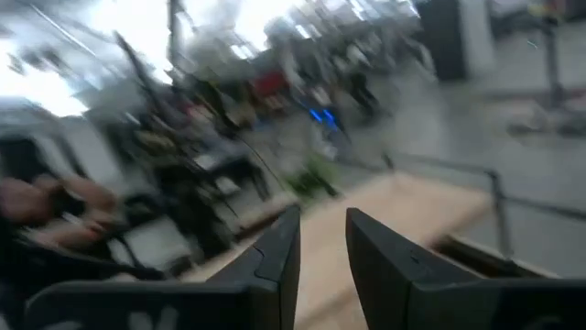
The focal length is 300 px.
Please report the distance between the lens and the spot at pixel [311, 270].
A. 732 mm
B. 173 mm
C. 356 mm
C
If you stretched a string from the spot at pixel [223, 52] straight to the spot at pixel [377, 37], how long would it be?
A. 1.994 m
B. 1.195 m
A
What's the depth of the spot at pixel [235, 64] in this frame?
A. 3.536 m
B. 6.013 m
A
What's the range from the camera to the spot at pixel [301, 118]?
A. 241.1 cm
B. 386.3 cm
B
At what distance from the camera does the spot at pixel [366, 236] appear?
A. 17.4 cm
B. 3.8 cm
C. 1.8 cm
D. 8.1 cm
D
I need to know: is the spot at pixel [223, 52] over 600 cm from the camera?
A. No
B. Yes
A
